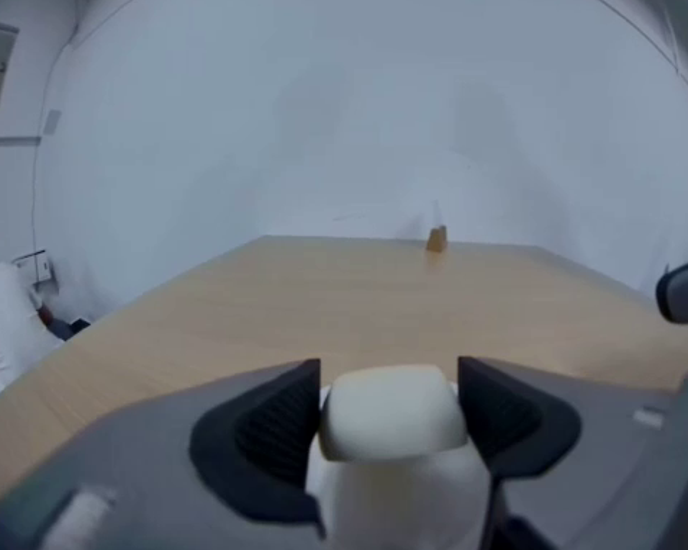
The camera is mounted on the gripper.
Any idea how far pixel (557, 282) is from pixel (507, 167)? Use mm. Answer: 429 millimeters
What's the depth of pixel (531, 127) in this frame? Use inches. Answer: 18.0 inches
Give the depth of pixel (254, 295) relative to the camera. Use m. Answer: 0.322 meters
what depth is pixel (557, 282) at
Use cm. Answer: 31.8 centimeters
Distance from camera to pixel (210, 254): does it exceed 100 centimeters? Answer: No
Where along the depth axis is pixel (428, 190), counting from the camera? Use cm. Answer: 59.0 centimeters
